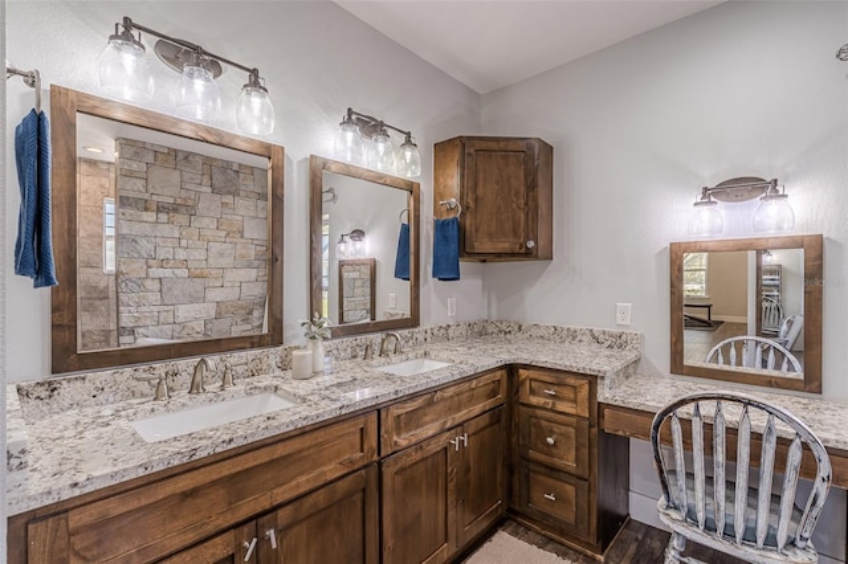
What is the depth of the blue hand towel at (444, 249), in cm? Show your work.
Endpoints: (446, 218), (446, 281)
Real span ≈ 38.9 cm
Apparent span = 281 − 218 = 63 px
Focal length ≈ 400 px
Distance = focal length × real span ÷ apparent span = 400 × 38.9 ÷ 63 = 247.0 cm
